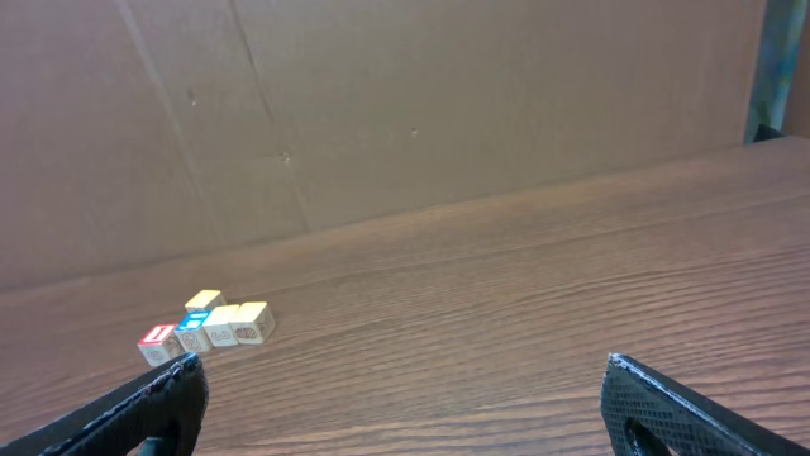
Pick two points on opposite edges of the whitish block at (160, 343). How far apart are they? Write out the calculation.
Real size ≈ 3.4 cm
Edges: (143, 352), (174, 337)
Size in the image = √((174 − 143)² + (352 − 337)²) = 34 px
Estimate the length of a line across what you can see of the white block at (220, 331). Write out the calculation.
Real size ≈ 4.2 cm
Edges: (220, 305), (220, 346)
Size in the image = 346 − 305 = 41 px
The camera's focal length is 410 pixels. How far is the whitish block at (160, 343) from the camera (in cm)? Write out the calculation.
Depth = focal length × real size ÷ size in the image = 410 × 3.4 ÷ 34 = 41.0 cm
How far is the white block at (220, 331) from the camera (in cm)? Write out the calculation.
Depth = focal length × real size ÷ size in the image = 410 × 4.2 ÷ 41 = 42.0 cm
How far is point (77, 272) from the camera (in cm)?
69.7
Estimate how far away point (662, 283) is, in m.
0.371
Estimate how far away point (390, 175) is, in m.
0.611
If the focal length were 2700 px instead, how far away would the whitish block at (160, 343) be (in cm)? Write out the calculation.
Depth = focal length × real size ÷ size in the image = 2700 × 3.4 ÷ 34 = 270.0 cm
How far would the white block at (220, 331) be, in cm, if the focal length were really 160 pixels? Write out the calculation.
Depth = focal length × real size ÷ size in the image = 160 × 4.2 ÷ 41 = 16.4 cm
